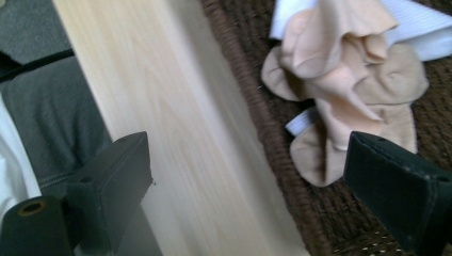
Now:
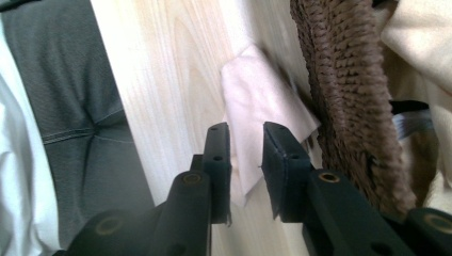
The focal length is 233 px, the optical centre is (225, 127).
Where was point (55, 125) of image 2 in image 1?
[50, 170]
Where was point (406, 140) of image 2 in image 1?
[313, 125]
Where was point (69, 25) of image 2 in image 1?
[59, 85]
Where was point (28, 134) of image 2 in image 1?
[24, 181]
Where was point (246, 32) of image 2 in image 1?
[197, 72]
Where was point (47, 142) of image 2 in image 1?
[43, 186]
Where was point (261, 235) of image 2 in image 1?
[233, 221]
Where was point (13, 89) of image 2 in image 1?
[11, 144]
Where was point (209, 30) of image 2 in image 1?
[170, 74]
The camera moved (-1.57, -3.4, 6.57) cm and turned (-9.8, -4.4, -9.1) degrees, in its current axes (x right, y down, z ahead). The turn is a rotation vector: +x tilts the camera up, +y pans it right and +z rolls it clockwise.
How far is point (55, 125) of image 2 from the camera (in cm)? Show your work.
In image 1: (50, 170)
Lens distortion: small
With the camera's turn undone = (50, 170) rotated by (9.8, 4.4, 9.1) degrees = (76, 104)
Disparity in x = 76 - 55 = 21 px
Pixels from centre = 76 - 225 = -149 px
Depth = (focal length × move right - pixels from centre × move ahead) / disparity = (233 × (-1.57) - (-149) × 6.57) / 21 = (-365.81 - (-978.93)) / 21 = 613.12 / 21 = 29.2 cm
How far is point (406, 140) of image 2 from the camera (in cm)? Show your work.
In image 1: (313, 125)
Lens distortion: small
With the camera's turn undone = (313, 125) rotated by (9.8, 4.4, 9.1) degrees = (338, 100)
Disparity in x = 338 - 406 = -68 px
Pixels from centre = 338 - 225 = 113 px
Depth = (focal length × move right - pixels from centre × move ahead) / disparity = (233 × (-1.57) - 113 × 6.57) / (-68) = (-365.81 - 742.41) / (-68) = -1108.22 / (-68) = 16.3 cm
